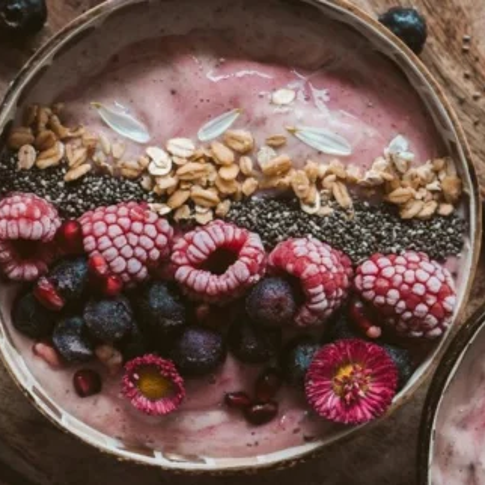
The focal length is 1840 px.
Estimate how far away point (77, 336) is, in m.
0.472
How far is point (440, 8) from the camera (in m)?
0.505
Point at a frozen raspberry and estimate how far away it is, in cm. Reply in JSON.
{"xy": [408, 292], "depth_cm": 46.3}
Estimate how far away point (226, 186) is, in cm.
47.8
